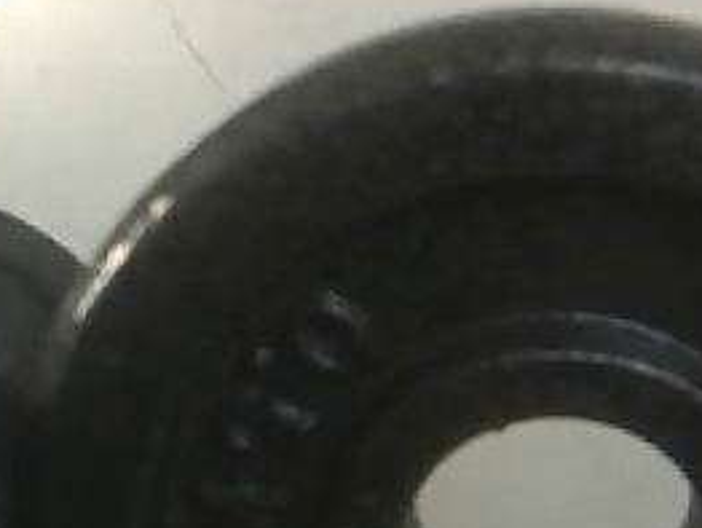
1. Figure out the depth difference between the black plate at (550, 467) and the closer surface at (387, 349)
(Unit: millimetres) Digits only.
164
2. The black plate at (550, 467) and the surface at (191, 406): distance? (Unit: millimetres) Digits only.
174
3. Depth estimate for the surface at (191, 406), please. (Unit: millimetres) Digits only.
99
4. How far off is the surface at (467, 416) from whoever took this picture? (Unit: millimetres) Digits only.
100
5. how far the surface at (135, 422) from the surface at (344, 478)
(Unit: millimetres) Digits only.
16
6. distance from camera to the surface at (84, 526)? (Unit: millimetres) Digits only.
102
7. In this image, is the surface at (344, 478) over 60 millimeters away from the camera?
Yes.
